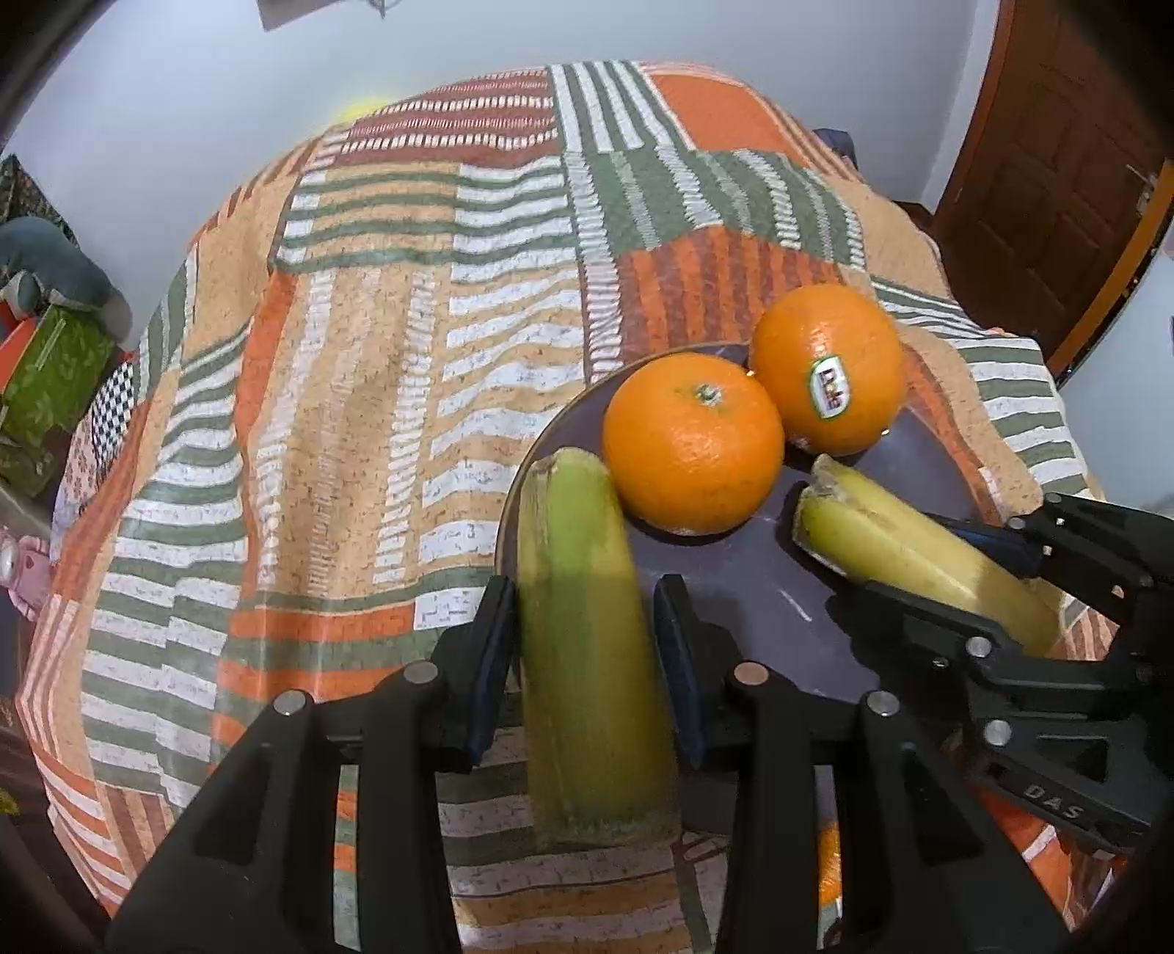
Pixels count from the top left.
**In the frame, which way do you look from the larger orange at (825, 349) to find the dark purple plate at (748, 581): down or up?**
Down.

**Is the smaller orange at (690, 428) more than 0.04m in width?**
Yes.

**To place the smaller orange at (690, 428) at the dark purple plate at (748, 581), would a person move it down or up in the picture?**
Down.

